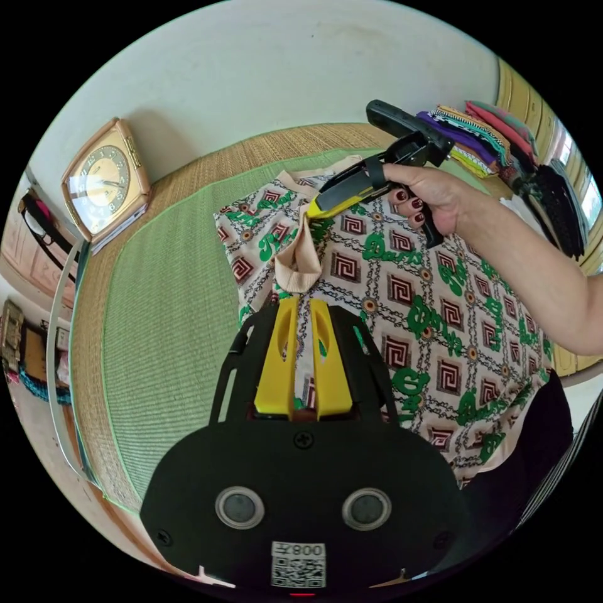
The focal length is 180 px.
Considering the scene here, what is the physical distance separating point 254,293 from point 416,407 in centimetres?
24.8

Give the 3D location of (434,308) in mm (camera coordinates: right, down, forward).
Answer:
(179, 0, 204)

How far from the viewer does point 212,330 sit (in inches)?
8.78

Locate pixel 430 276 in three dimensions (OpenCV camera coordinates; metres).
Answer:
(0.186, -0.047, 0.220)

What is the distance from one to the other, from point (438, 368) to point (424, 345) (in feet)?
0.12

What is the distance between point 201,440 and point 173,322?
0.26 m

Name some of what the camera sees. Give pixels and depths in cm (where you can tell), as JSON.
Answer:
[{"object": "patterned t-shirt", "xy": [414, 295], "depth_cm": 21.3}, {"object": "green mat", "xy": [170, 326], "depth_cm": 23.1}, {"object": "gold clock", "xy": [103, 182]}]

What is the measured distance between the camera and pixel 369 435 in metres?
0.05

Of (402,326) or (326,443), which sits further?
(402,326)

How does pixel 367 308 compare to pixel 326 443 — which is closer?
pixel 326 443

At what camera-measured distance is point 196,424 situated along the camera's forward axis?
7.12 inches

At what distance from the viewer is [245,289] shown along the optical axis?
232 millimetres

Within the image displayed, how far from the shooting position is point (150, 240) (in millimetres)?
308

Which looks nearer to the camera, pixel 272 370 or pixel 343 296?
pixel 272 370

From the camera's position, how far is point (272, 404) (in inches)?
2.45

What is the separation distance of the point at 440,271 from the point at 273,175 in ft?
1.25

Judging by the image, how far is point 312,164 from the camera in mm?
333

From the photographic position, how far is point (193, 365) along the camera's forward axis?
0.686 feet
